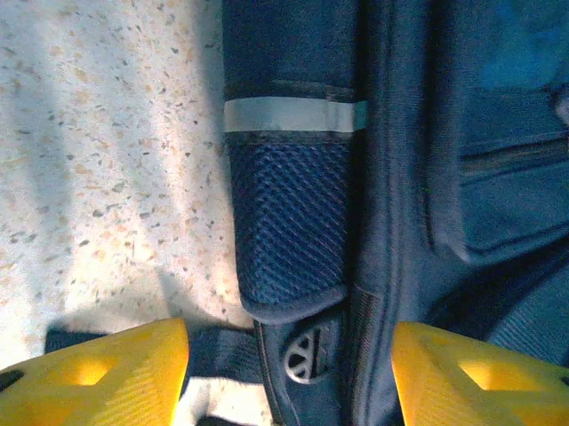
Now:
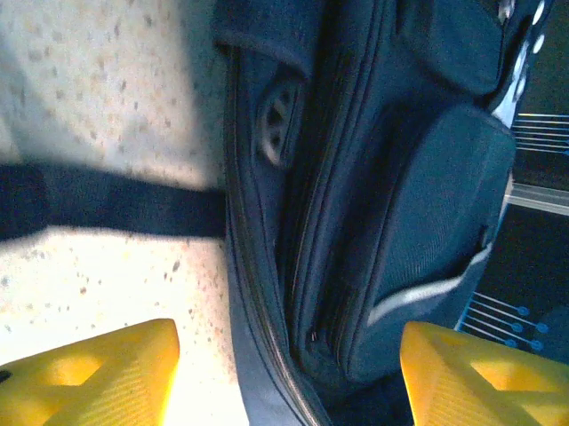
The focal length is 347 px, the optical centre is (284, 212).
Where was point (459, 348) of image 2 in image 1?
on the gripper
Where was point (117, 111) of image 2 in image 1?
[205, 246]
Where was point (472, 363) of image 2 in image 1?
on the gripper
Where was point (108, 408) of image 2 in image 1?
on the gripper
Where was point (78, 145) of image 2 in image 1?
[172, 279]
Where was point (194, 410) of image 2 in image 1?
out of view
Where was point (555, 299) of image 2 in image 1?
out of view
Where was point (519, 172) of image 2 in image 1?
out of view
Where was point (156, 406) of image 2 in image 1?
on the gripper
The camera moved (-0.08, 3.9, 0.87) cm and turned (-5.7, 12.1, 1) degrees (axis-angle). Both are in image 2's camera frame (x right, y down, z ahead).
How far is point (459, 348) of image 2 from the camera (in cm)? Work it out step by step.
Match in image 1: it moves with the camera, so can't triangulate
Estimated depth ≈ 7.3 cm
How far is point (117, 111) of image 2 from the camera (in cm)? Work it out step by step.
Match in image 1: (205, 246)
Lens distortion: small
Without the rotation = (205, 246) rotated by (5.7, -12.1, -1) degrees = (124, 215)
Parallax in y = 215 - 111 = 104 px
Pixels from centre = 215 - 212 = 3 px
Depth = (focal length · move down - pixels from centre · move ahead) / parallax = (347 · 3.9 - 3 · 0.87) / 104 = (1353.3 - 2.61) / 104 = 1350.69 / 104 = 13.0 cm
